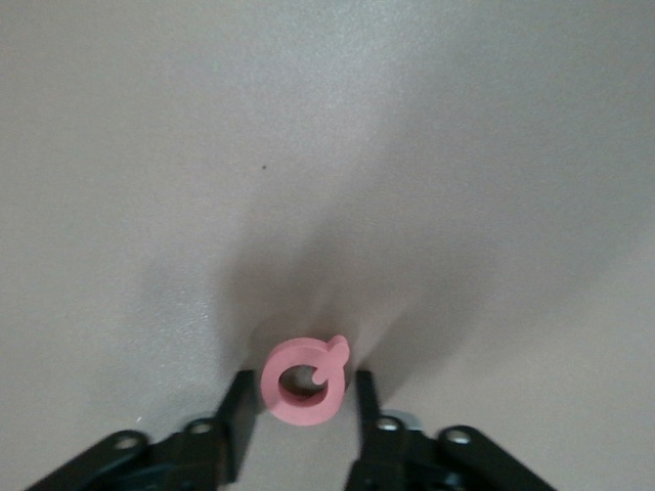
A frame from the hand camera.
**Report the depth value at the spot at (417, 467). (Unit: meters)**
0.104 m.

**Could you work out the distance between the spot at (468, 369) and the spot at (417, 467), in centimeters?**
6.2 cm.

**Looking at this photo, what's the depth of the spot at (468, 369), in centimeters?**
15.6 cm.

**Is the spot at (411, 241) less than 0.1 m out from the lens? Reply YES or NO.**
NO.

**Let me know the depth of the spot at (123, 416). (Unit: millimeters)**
160 mm.

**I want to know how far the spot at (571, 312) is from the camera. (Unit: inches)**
5.9 in.

